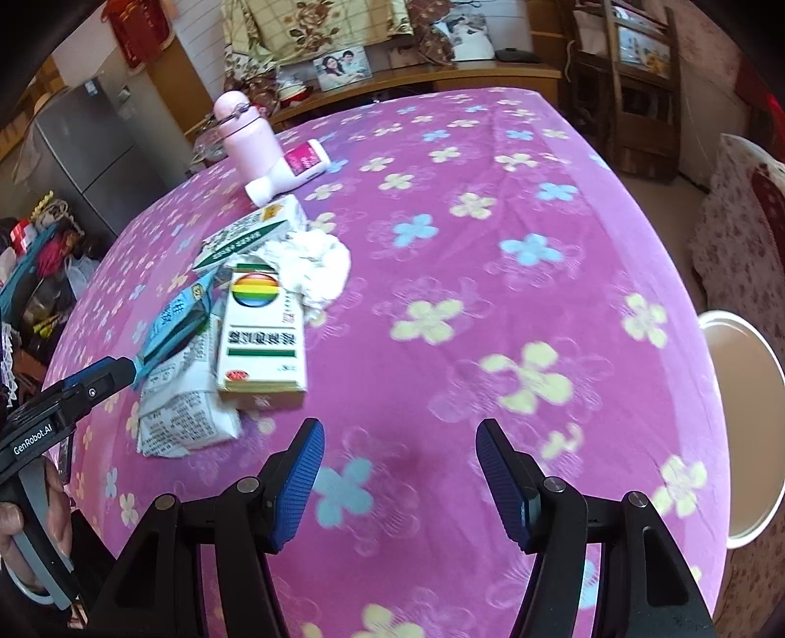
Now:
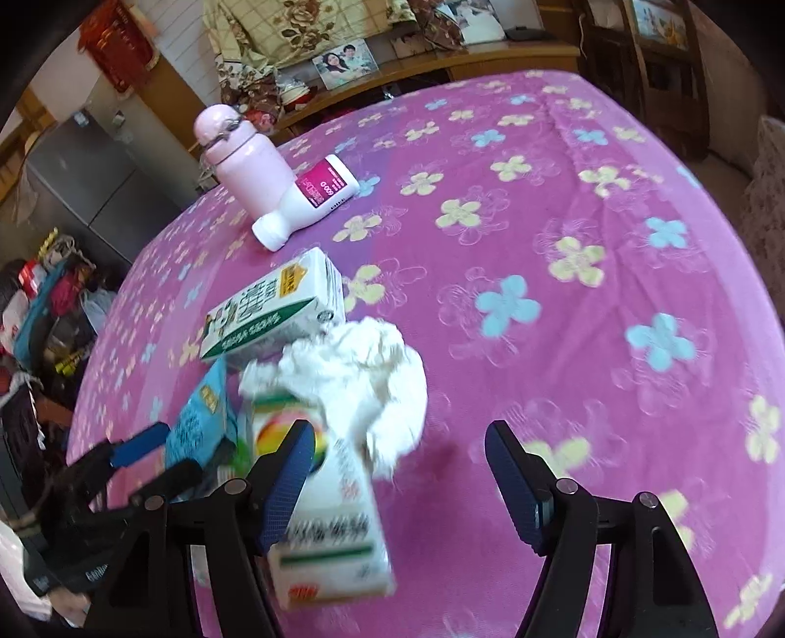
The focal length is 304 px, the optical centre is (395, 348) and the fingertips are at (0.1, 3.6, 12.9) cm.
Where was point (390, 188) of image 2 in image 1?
[353, 167]
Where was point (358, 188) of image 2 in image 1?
[330, 166]
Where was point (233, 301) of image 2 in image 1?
[225, 229]
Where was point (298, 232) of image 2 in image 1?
[279, 196]
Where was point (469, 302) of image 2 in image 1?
[389, 229]
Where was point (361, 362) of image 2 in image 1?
[310, 257]
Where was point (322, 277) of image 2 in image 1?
[293, 211]
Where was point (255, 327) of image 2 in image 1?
[241, 242]
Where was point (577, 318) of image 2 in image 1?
[462, 235]
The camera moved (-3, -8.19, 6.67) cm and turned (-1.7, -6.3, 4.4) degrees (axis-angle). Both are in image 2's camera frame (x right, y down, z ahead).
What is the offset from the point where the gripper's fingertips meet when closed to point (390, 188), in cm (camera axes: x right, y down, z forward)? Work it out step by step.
Same point in image 1: (353, 167)
Lens distortion: too large to triangulate
Depth by eye ≈ 26.3 cm
Right of the camera ≈ -0.5 cm
Down from the camera ≈ -15.4 cm
From the fingertips = (right, down, depth) − fingertips = (-0.5, -15.4, 26.3) − (0.1, 3.6, 12.9) = (-0.6, -19.0, 13.4) cm
Between the fingers? no
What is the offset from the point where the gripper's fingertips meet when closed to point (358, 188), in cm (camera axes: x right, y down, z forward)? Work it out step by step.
Same point in image 1: (330, 166)
Lens distortion: too large to triangulate
Depth by eye ≈ 26.5 cm
Right of the camera ≈ -3.7 cm
Down from the camera ≈ -15.7 cm
From the fingertips = (right, down, depth) − fingertips = (-3.7, -15.7, 26.5) − (0.1, 3.6, 12.9) = (-3.8, -19.3, 13.6) cm
Between the fingers? no
